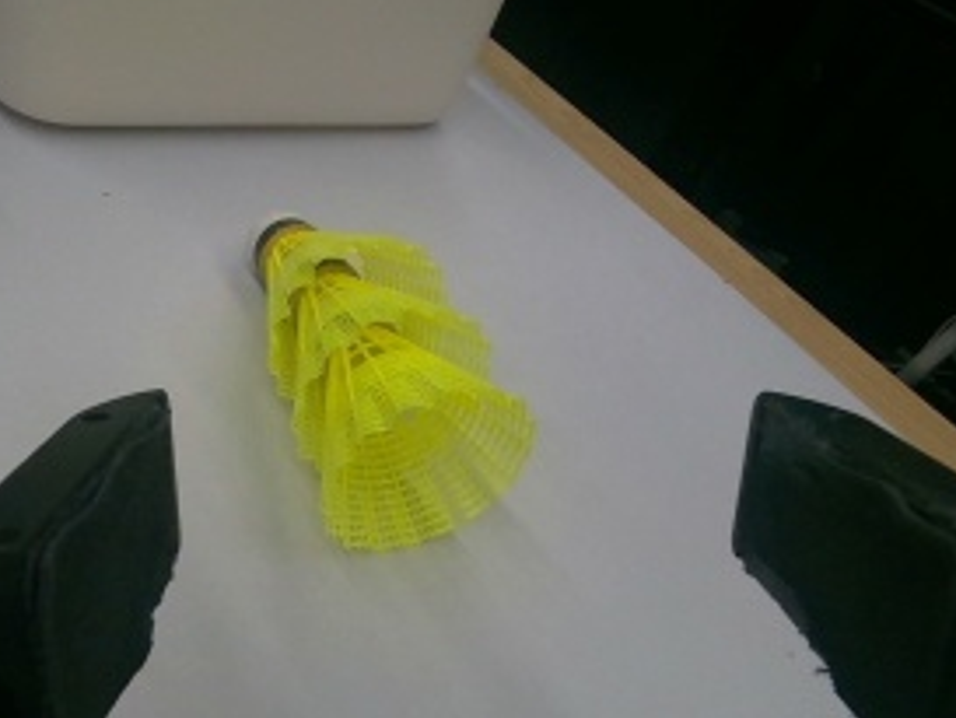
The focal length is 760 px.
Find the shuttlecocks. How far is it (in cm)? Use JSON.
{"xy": [393, 401], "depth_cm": 20.3}
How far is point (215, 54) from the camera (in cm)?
31.6
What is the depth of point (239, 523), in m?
0.216
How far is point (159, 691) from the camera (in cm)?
17.9
